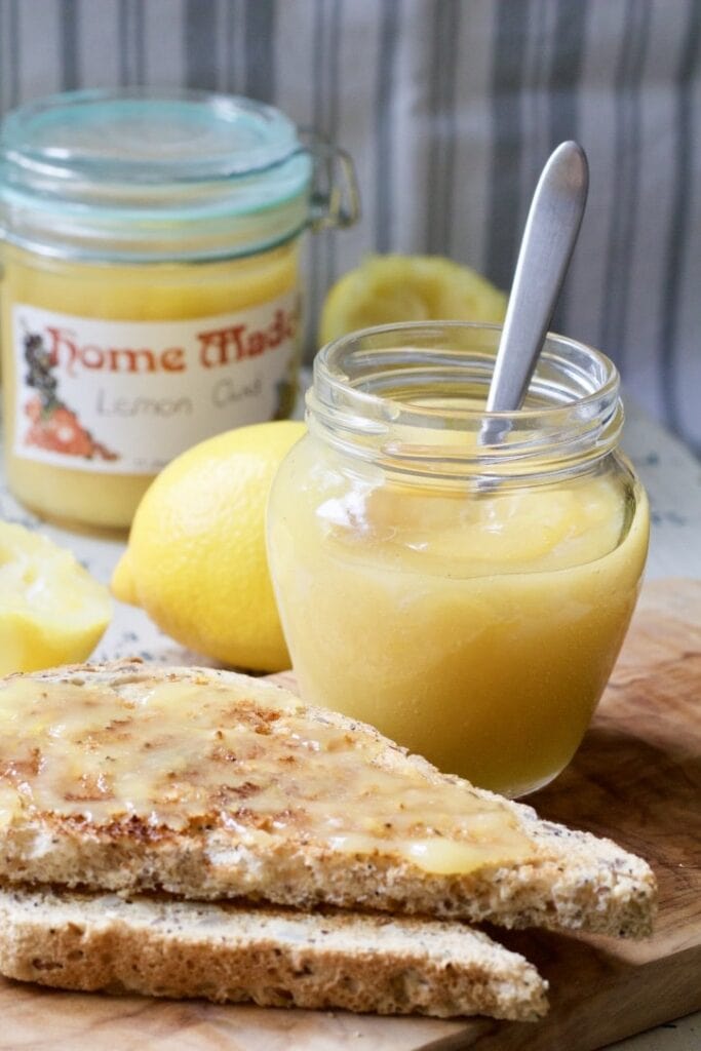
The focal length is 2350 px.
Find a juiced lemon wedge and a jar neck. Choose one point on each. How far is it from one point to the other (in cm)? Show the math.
Juiced lemon wedge: at (409, 296), depth ≈ 72.3 cm
Jar neck: at (445, 403), depth ≈ 50.7 cm
Offset in the image plane ≈ 4.5 cm
Depth offset = 72.3 - 50.7 = 21.6 cm
Straight-line distance = √(offset in the image plane² + depth offset²) = √(4.5² + 21.6²) = 22.1 cm
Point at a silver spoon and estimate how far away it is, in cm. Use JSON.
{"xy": [536, 280], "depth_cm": 48.5}
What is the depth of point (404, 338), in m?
0.507
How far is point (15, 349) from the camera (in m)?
0.631
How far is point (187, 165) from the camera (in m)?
0.610
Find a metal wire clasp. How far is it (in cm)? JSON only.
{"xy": [332, 184], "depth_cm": 69.1}
